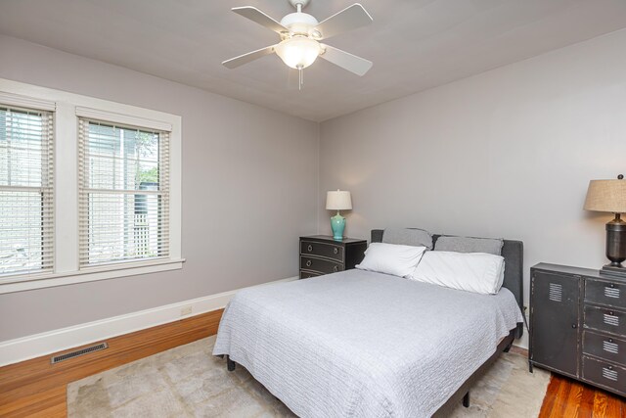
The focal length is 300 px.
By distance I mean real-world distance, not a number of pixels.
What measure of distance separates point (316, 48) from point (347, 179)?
2.69 m

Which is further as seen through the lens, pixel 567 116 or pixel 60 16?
pixel 567 116

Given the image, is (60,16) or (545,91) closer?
(60,16)

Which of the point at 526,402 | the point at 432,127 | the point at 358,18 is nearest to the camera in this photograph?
the point at 358,18

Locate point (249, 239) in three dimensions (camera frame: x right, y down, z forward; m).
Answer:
(-0.85, 0.41, 4.05)

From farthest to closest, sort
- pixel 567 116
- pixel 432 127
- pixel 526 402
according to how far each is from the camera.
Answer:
pixel 432 127 → pixel 567 116 → pixel 526 402

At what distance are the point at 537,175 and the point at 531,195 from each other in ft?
0.59

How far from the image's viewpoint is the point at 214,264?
12.2 ft

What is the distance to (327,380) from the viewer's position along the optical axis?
1489 millimetres

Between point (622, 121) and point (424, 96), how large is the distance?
173cm

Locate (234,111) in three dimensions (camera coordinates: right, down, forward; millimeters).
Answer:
(-1008, -1252, 3852)

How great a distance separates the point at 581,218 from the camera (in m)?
2.49

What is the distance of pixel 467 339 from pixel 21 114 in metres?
3.81

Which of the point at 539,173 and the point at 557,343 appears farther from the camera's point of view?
the point at 539,173

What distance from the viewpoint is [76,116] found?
2.75 meters

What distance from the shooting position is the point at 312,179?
4.79m

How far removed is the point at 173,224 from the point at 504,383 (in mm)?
3371

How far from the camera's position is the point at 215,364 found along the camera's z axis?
7.93 feet

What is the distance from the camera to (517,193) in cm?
282

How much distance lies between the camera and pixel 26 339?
2.54 m

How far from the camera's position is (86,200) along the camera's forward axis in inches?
112

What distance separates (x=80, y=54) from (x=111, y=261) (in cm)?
196

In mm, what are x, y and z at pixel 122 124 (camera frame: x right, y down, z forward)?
(-1923, -850, 3041)
